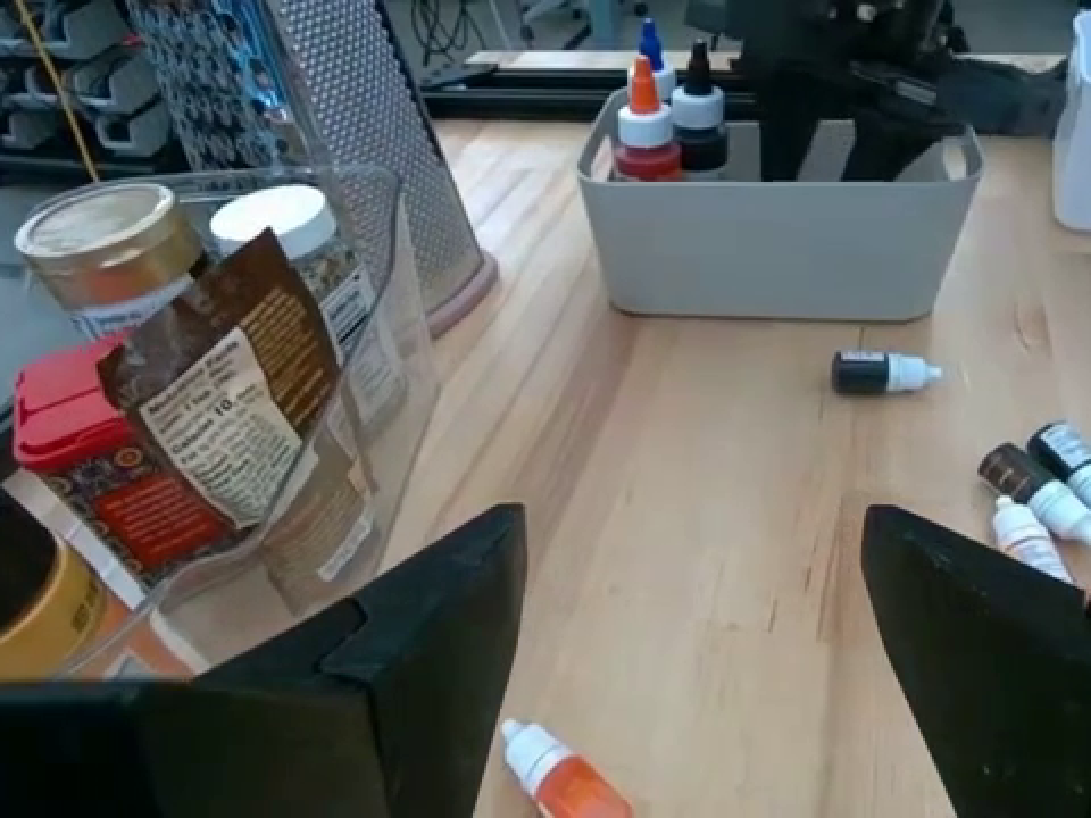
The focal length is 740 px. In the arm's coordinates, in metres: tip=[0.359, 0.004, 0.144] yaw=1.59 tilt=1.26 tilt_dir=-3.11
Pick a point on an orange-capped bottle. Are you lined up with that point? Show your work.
Orange-capped bottle: pixel (539, 762)
Going straight down, the gripper lands: below the image
Gap right in the image ~ -0.044 m
Gap up in the image ~ 0.032 m
Image right, in the arm's axes = (cos(yaw), sin(yaw)) = (cos(1.59), sin(1.59)) = (-0.019, 1.000)
Image up, in the arm's axes = (-sin(yaw), cos(yaw)) = (-1.000, -0.019)
Move = gap right * image right + gap up * image up = -0.044 * (-0.019, 1.000) + 0.032 * (-1.000, -0.019) = (-0.031, -0.045) m
New position = tip + move = (0.359, 0.004) + (-0.031, -0.045) = (0.328, -0.041) m
Distance to move = sqrt((-0.031)**2 + (-0.045)**2) = 0.055 m
Lined up (within 0.02 m)? 0.055 >= 0.02, so no
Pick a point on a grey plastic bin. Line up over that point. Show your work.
Grey plastic bin: pixel (821, 248)
Going straight down, the gripper lands: below the image
Gap right in the image ~ 0.071 m
Gap up in the image ~ 0.232 m
Image right, in the arm's axes = (cos(yaw), sin(yaw)) = (cos(1.59), sin(1.59)) = (-0.019, 1.000)
Image up, in the arm's axes = (-sin(yaw), cos(yaw)) = (-1.000, -0.019)
Move = gap right * image right + gap up * image up = 0.071 * (-0.019, 1.000) + 0.232 * (-1.000, -0.019) = (-0.233, 0.067) m
New position = tip + move = (0.359, 0.004) + (-0.233, 0.067) = (0.126, 0.071) m
Distance to move = sqrt((-0.233)**2 + 0.067**2) = 0.242 m
Lined up before the move (within 0.02 m)? 0.242 >= 0.02, so no
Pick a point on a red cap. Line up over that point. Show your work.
Red cap: pixel (69, 428)
Going straight down, the gripper lands: below the image
Gap right in the image ~ -0.190 m
Gap up in the image ~ 0.103 m
Image right, in the arm's axes = (cos(yaw), sin(yaw)) = (cos(1.59), sin(1.59)) = (-0.019, 1.000)
Image up, in the arm's axes = (-sin(yaw), cos(yaw)) = (-1.000, -0.019)
Move = gap right * image right + gap up * image up = -0.190 * (-0.019, 1.000) + 0.103 * (-1.000, -0.019) = (-0.099, -0.192) m
New position = tip + move = (0.359, 0.004) + (-0.099, -0.192) = (0.260, -0.188) m
Distance to move = sqrt((-0.099)**2 + (-0.192)**2) = 0.216 m
Lined up before the move (within 0.02 m)? 0.216 >= 0.02, so no
